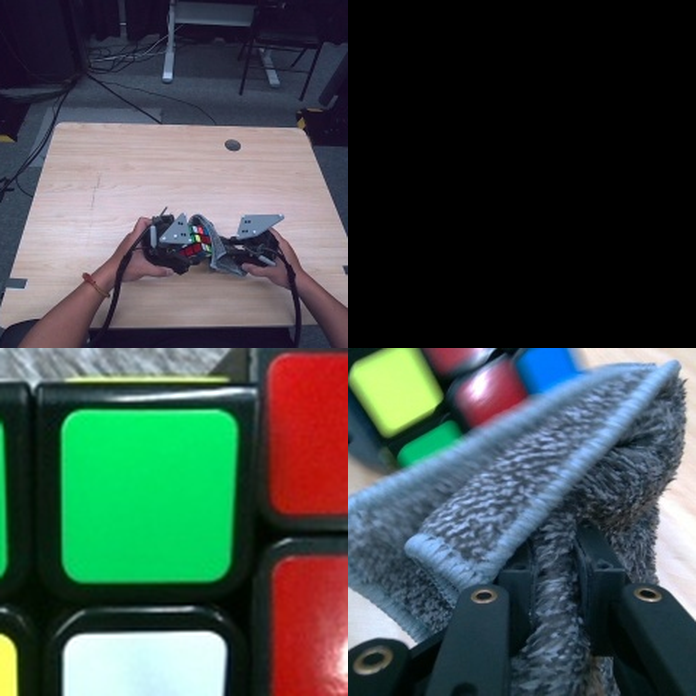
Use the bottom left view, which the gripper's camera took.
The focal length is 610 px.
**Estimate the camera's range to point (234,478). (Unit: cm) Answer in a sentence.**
The camera is separated from point (234,478) by 7.0 cm.

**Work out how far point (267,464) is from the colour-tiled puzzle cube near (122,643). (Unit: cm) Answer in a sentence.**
Measured in 3D, the distance from point (267,464) to the colour-tiled puzzle cube near (122,643) is 2.6 cm.

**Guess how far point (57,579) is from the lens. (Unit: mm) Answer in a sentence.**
The depth of point (57,579) is 68 mm.

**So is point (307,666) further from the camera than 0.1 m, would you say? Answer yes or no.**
no

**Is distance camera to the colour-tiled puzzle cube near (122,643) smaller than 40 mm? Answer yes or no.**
no

